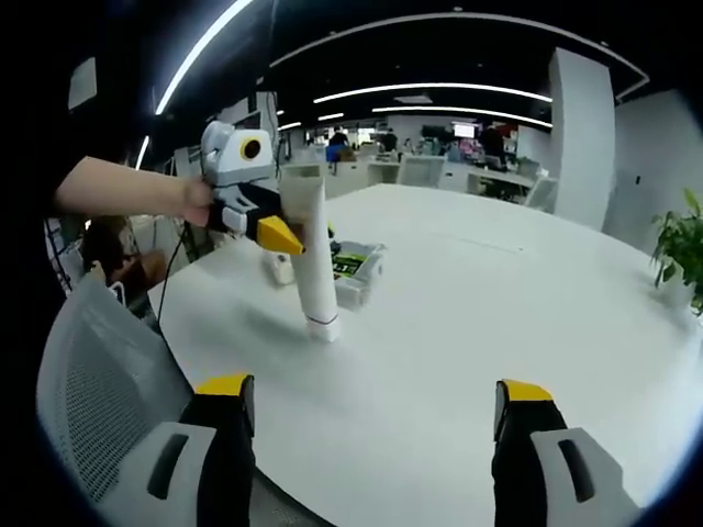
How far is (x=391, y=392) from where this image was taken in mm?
212

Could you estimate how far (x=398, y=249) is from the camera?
49.0 cm

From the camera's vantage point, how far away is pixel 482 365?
0.228m

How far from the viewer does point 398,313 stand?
318mm

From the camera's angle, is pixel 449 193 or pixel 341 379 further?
pixel 449 193

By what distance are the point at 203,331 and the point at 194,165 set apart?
544.9 centimetres

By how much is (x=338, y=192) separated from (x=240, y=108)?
2.923 meters

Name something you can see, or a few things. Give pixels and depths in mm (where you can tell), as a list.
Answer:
- green-labelled pack (352, 269)
- small white bottle (283, 269): 371 mm

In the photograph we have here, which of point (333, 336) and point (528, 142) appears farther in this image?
point (528, 142)

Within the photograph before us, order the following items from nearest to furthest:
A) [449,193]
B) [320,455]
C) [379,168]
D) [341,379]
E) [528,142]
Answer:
1. [320,455]
2. [341,379]
3. [449,193]
4. [379,168]
5. [528,142]

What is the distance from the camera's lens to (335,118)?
4.723 meters

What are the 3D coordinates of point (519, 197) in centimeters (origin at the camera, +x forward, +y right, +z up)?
(262.2, 215.7, 107.8)

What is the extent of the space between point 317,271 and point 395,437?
0.174 m

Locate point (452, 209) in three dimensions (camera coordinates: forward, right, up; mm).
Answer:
(769, 309, 231)

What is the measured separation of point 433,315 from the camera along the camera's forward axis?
309mm

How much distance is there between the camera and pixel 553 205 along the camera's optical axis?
1.960 m

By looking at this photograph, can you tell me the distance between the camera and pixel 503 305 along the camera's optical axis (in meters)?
0.314

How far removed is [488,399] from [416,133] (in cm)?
596.1
